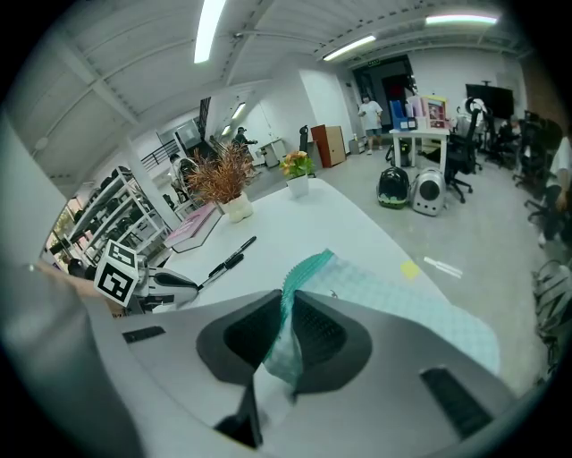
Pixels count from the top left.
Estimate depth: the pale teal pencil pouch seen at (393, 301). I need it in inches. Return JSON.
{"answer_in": 4.9}

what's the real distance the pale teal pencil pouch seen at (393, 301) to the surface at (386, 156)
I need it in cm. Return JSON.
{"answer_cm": 300.3}

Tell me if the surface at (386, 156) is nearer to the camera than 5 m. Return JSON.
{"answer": true}

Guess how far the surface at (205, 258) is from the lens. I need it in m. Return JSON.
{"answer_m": 0.353}

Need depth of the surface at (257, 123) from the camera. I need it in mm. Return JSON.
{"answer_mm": 3755}

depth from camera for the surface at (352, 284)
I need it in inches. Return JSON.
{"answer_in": 6.4}

